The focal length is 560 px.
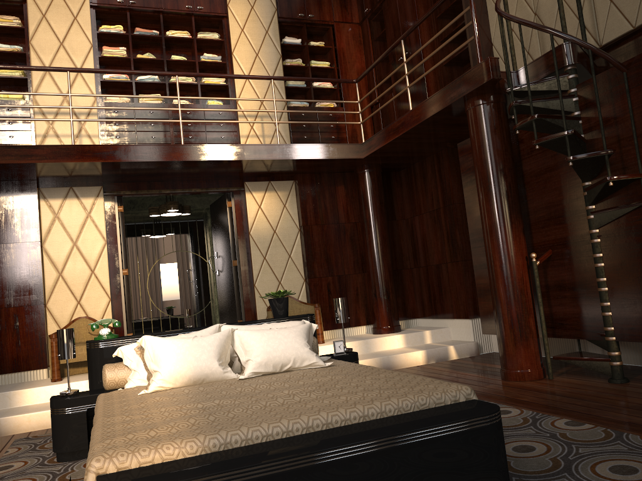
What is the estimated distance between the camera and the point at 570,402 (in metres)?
3.34

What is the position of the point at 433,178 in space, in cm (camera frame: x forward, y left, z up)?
(621, -126, 69)

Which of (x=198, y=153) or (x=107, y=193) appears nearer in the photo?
(x=198, y=153)

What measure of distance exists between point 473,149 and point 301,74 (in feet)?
11.1

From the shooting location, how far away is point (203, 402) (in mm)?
2410

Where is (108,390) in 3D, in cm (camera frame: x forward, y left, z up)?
(334, 128, -90)

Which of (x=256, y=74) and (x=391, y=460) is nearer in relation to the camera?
(x=391, y=460)

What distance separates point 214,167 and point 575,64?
3.44 meters

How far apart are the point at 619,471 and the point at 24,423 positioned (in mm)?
3999

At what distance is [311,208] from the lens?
21.1 ft

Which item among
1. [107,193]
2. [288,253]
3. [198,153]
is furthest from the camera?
[288,253]

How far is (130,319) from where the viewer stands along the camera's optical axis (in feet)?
19.2

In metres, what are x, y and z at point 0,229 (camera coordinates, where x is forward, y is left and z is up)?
(5.29, 3.05, 0.10)

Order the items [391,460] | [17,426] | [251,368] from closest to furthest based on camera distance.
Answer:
[391,460] < [251,368] < [17,426]

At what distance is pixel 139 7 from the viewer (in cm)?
619

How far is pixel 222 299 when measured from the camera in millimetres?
6745

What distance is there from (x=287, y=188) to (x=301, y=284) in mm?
1130

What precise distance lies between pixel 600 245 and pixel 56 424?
3629 mm

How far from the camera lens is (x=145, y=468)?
1.73 meters

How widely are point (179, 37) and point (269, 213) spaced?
2.28 m

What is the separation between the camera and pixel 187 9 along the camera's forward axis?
20.9 ft

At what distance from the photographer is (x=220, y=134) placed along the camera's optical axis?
20.7ft

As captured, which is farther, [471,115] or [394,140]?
[394,140]
